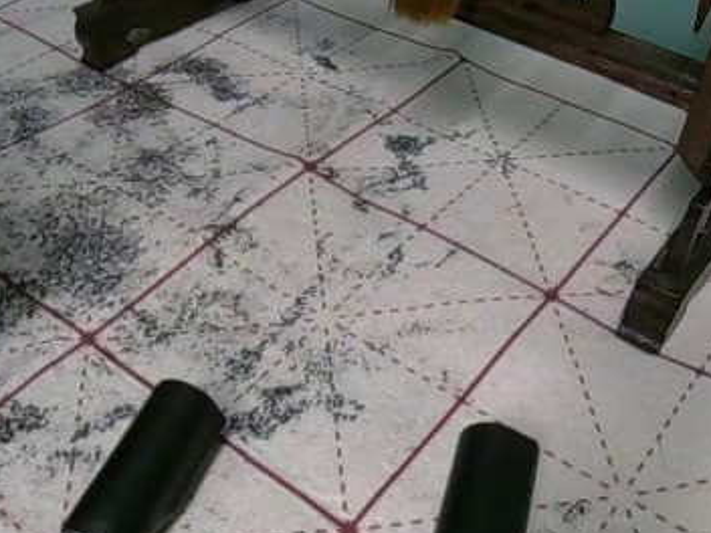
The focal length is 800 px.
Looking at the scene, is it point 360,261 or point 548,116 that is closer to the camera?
point 360,261

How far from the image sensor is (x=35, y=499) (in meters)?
0.202

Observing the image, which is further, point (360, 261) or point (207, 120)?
point (207, 120)

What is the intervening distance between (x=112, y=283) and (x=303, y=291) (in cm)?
6.1

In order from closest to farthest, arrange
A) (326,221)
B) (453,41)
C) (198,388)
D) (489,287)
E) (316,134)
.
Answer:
1. (198,388)
2. (489,287)
3. (326,221)
4. (316,134)
5. (453,41)

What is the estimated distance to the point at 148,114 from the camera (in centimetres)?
32.4

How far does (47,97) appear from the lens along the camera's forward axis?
0.336 m

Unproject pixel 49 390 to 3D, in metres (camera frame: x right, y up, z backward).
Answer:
(-0.087, -0.035, -0.227)

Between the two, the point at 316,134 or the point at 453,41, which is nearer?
the point at 316,134

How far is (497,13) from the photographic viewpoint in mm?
259

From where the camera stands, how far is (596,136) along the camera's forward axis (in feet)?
1.014

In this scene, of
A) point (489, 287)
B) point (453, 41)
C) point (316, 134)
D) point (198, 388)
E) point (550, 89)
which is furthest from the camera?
point (453, 41)

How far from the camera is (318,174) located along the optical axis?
0.293m

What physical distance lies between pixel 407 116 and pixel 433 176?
0.130 feet

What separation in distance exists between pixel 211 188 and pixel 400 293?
0.084 m

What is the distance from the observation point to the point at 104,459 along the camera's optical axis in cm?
21.0

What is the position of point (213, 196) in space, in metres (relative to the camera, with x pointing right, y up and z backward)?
(-0.050, 0.024, -0.285)

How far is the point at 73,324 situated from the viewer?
0.245 m

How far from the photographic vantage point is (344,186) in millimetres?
288

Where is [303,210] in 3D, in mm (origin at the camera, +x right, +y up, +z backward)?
(-17, 19, -279)

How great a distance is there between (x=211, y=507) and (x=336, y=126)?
0.547 ft

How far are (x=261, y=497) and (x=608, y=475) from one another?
0.297 ft

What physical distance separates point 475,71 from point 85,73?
165 mm
